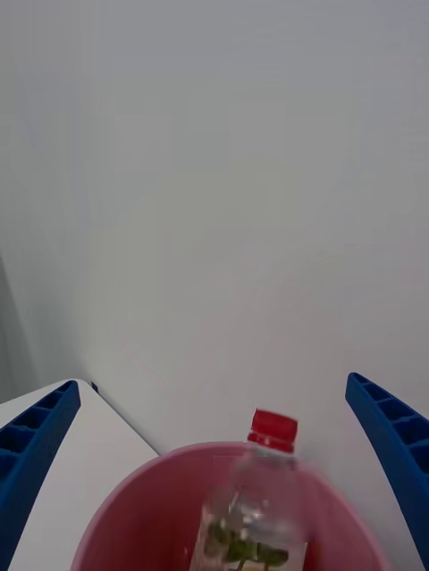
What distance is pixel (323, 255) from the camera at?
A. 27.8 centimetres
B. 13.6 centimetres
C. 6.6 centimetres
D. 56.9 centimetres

A. 27.8 centimetres

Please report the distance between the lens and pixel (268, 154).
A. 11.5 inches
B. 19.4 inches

A. 11.5 inches

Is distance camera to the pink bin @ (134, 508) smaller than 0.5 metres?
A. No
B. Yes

B. Yes

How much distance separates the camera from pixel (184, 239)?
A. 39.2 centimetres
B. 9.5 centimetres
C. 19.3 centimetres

A. 39.2 centimetres

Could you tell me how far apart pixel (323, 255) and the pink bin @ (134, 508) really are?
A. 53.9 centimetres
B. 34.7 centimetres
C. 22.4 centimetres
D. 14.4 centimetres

C. 22.4 centimetres

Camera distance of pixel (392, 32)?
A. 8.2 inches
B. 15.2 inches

A. 8.2 inches

